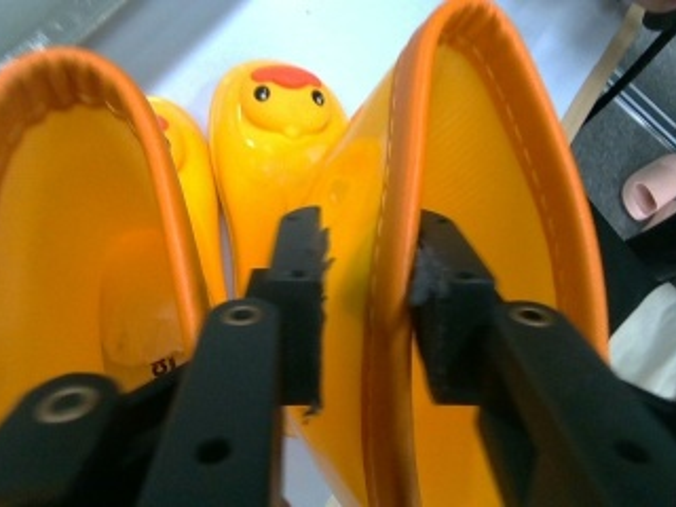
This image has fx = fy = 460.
Question: Which sits further from the lens, pixel (x=271, y=398) or the duck faces @ (x=284, y=100)? Answer skip if you can't see it.
Answer: Farther: the duck faces @ (x=284, y=100)

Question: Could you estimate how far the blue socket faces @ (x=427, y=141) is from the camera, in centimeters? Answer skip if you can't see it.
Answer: skip

Question: Depth reading at pixel (x=239, y=146), in centimeters?
Answer: Somewhere near 23.3 cm.

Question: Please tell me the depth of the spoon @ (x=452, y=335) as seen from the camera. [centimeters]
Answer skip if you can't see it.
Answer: skip

Question: What's the depth to pixel (x=269, y=229), in centimeters?
Answer: The depth is 23.2 cm.

